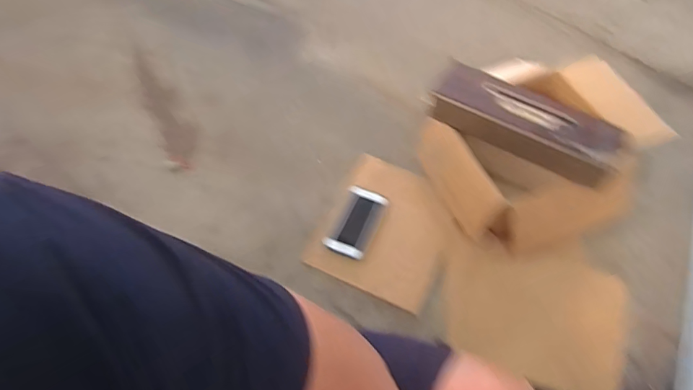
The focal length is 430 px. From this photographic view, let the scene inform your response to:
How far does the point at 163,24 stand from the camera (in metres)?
1.340

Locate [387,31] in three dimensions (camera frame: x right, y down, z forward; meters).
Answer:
(0.122, -0.475, 1.214)

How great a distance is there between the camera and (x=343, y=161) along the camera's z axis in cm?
103.7

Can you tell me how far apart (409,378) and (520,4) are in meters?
1.194

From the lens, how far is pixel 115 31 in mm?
1348

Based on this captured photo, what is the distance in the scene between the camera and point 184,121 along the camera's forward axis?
1.123m

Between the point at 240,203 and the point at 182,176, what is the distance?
6.07 inches

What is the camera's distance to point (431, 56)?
1163mm

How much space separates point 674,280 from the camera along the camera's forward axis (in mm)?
732

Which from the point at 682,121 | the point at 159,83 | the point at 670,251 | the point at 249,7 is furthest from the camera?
the point at 249,7

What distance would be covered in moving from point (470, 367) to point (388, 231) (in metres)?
0.547

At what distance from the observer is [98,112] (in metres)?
1.142

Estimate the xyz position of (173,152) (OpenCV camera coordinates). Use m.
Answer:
(-0.403, -0.103, 1.081)

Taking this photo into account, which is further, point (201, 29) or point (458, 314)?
point (201, 29)

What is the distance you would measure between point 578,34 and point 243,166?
3.266 feet

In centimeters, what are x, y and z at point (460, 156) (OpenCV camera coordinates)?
(26.5, -8.9, 95.1)

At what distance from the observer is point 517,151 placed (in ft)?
2.604

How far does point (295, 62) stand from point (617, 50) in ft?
2.981

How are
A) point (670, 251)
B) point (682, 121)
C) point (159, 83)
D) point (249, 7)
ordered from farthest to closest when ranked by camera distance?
point (249, 7)
point (159, 83)
point (682, 121)
point (670, 251)

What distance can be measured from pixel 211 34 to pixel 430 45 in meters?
0.631

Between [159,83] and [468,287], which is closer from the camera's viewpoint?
[468,287]

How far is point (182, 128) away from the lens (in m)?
1.113

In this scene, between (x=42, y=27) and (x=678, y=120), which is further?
(x=42, y=27)
